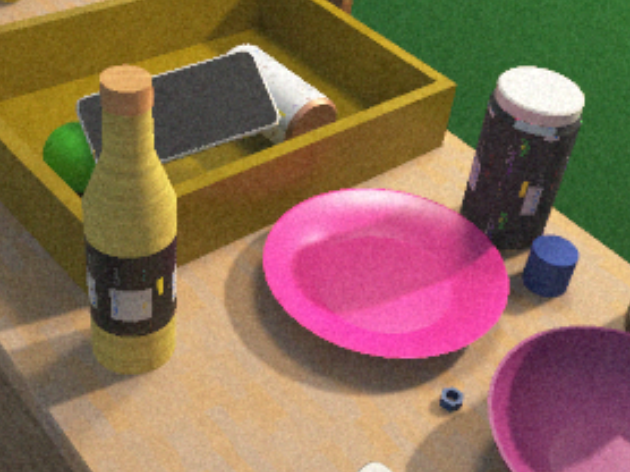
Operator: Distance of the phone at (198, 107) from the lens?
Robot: 31.5 in
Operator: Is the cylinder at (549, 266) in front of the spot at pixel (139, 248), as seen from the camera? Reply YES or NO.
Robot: NO
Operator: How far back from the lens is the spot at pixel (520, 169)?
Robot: 30.0 in
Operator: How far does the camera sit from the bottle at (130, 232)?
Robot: 23.3 in
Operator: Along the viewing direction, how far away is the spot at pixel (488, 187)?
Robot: 31.1 in
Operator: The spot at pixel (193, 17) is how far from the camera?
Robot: 39.9 in
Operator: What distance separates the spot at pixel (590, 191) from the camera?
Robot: 51.1 in
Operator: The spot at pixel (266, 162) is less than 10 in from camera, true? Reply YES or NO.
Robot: NO
